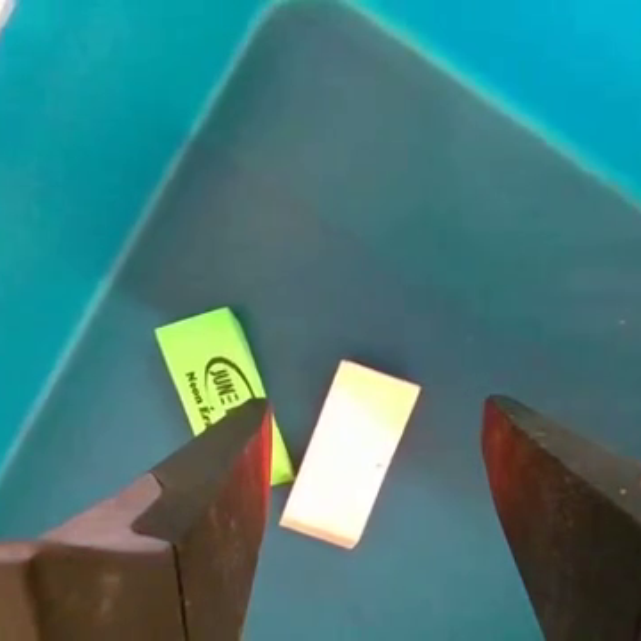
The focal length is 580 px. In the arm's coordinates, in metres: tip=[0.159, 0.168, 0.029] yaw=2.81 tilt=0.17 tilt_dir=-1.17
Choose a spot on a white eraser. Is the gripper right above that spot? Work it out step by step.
White eraser: at (348, 451)
Where the gripper would land: (388, 359)
Error right in the image ≈ -0.010 m
Error up in the image ≈ -0.023 m
Image right, in the arm's axes = (cos(yaw), sin(yaw)) = (cos(2.81), sin(2.81)) = (-0.946, 0.326)
Image up, in the arm's axes = (-sin(yaw), cos(yaw)) = (-0.326, -0.946)
Move = error right · image right + error up · image up = -0.010 · (-0.946, 0.326) + (-0.023) · (-0.326, -0.946) = (0.017, 0.018) m
Target = tip + move = (0.159, 0.168) + (0.017, 0.018) = (0.176, 0.186) m
Distance to move = √(0.017² + 0.018²) = 0.025 m
Lined up (within 0.02 m)? 0.025 ≥ 0.02, so no
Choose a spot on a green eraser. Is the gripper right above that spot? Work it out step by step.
Green eraser: at (216, 387)
Where the gripper would land: (388, 359)
Error right in the image ≈ -0.043 m
Error up in the image ≈ -0.006 m
Image right, in the arm's axes = (cos(yaw), sin(yaw)) = (cos(2.81), sin(2.81)) = (-0.946, 0.326)
Image up, in the arm's axes = (-sin(yaw), cos(yaw)) = (-0.326, -0.946)
Move = error right · image right + error up · image up = -0.043 · (-0.946, 0.326) + (-0.006) · (-0.326, -0.946) = (0.043, -0.008) m
Target = tip + move = (0.159, 0.168) + (0.043, -0.008) = (0.202, 0.160) m
Distance to move = √(0.043² + (-0.008)²) = 0.044 m
Lined up (within 0.02 m)? 0.044 ≥ 0.02, so no
